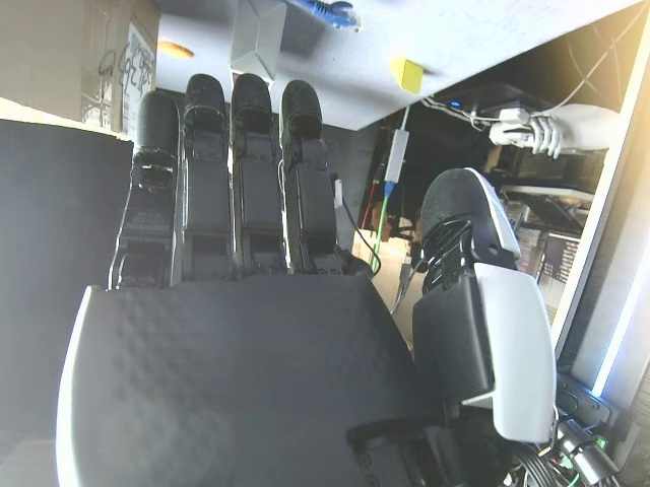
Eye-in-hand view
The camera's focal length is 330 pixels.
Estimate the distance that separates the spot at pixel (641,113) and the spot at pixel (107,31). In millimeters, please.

514 millimetres

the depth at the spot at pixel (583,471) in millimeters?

247 millimetres

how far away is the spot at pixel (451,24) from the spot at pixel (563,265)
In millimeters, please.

1610 millimetres

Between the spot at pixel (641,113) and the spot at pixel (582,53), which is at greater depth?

The spot at pixel (582,53)

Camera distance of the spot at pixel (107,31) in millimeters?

221 millimetres

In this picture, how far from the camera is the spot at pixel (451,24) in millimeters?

253 millimetres

